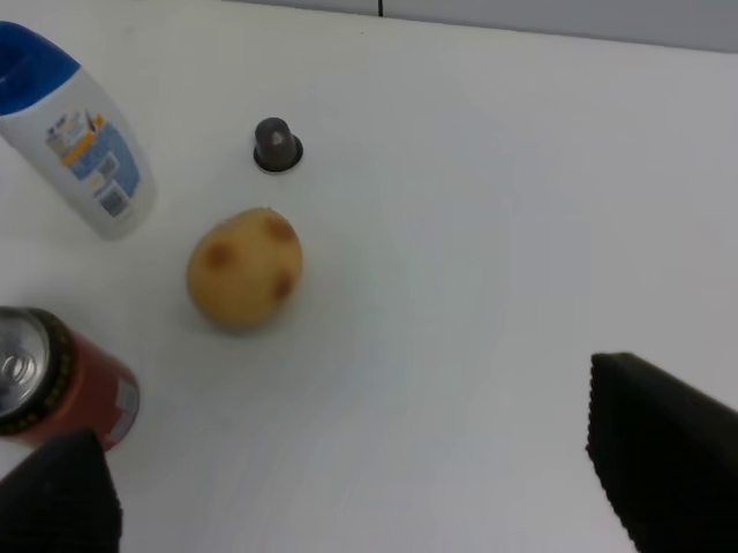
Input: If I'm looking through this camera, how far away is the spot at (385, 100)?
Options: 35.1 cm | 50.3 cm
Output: 50.3 cm
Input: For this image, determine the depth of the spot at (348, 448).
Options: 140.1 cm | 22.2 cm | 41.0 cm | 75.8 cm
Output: 41.0 cm
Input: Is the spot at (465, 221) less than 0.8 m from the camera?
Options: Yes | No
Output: Yes
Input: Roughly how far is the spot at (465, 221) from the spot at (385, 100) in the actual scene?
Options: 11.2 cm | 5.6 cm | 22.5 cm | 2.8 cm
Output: 11.2 cm
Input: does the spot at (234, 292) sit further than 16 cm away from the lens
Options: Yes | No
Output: Yes
